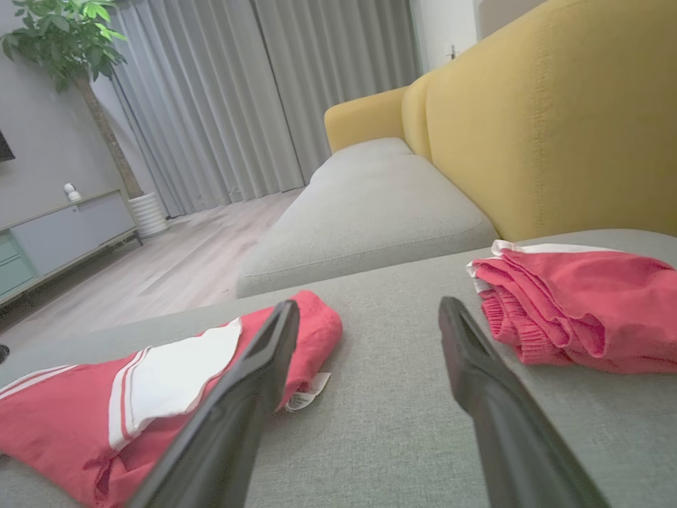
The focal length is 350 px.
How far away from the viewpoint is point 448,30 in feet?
7.052

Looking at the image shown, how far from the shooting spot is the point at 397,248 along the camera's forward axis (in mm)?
666

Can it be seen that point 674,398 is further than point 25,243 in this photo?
No

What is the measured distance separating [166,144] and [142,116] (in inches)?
13.33

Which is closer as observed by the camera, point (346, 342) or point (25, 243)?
point (346, 342)

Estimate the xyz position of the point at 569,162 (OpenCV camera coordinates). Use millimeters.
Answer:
(357, -142, 520)

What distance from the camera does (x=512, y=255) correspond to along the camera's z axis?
0.993ft

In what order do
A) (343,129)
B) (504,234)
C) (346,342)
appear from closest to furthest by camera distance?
(346,342) → (504,234) → (343,129)

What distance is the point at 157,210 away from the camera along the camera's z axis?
3534 millimetres

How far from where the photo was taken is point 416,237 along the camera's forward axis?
2.196 ft

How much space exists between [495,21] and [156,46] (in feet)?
11.170

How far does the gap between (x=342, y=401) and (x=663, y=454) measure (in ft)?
0.649

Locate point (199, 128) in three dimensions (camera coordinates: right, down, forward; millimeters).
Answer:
(-1470, -1321, 3891)

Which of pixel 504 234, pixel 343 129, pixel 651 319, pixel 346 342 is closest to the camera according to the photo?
pixel 651 319

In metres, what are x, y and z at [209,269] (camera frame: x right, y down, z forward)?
(-0.717, 0.088, 1.996)

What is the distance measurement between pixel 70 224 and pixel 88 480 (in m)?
2.855

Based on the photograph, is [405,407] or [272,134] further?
[272,134]

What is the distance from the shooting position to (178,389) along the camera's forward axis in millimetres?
298

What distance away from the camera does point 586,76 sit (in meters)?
0.477

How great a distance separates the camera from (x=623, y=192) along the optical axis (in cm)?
51.7

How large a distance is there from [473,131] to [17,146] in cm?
320.7

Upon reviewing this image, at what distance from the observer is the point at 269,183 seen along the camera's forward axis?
4.055 meters

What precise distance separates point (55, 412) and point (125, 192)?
131.76 inches
